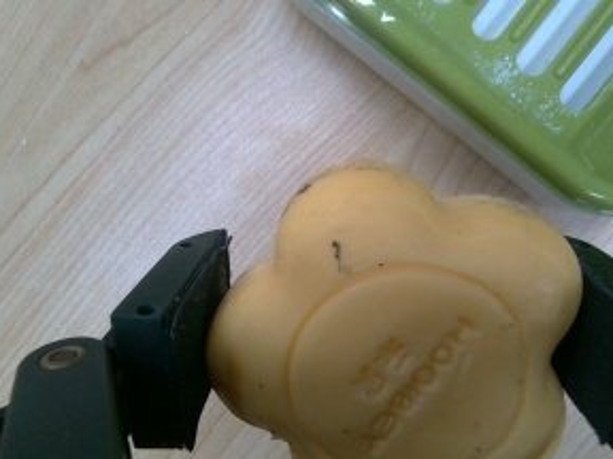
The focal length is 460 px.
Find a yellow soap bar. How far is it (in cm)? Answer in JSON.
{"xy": [388, 334], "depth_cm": 6.0}
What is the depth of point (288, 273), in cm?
6.3
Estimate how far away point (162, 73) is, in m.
0.148
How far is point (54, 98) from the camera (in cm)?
15.1
